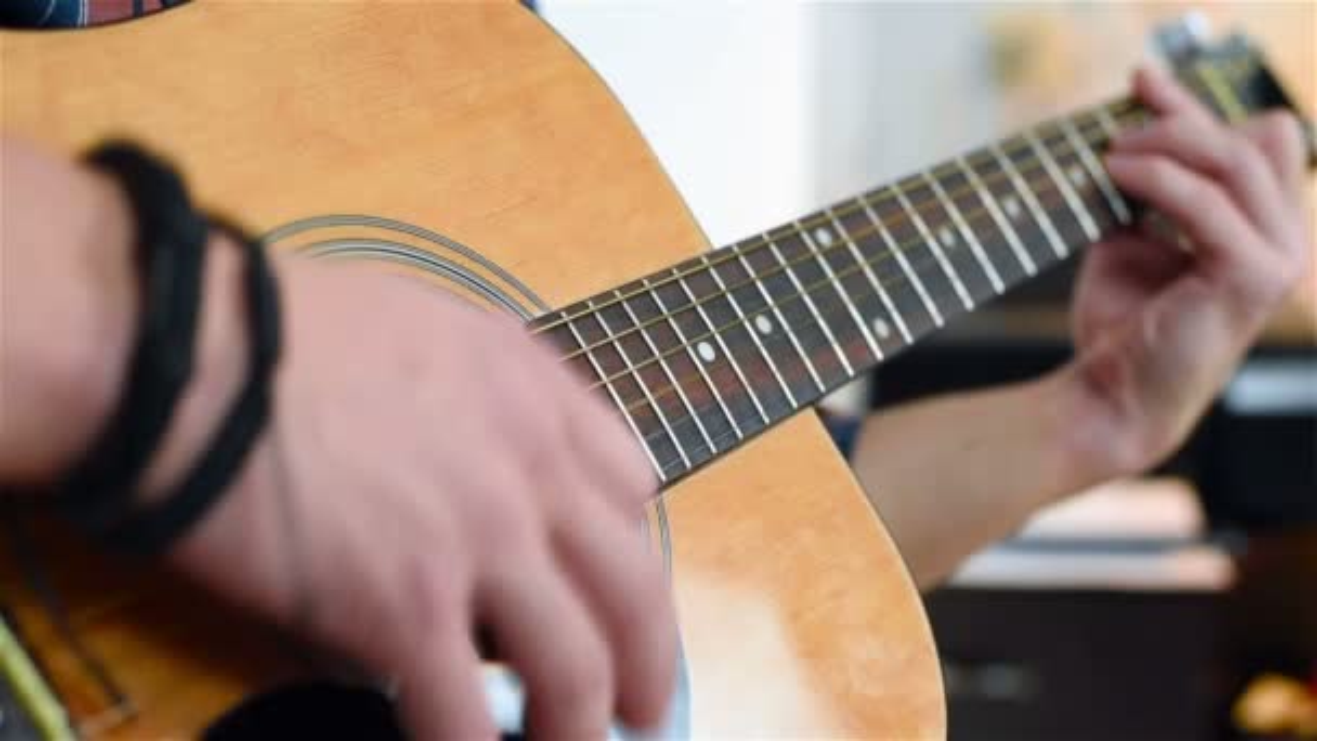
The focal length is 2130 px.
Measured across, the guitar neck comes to 5.4 centimeters.
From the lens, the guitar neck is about 73.3 centimeters away.
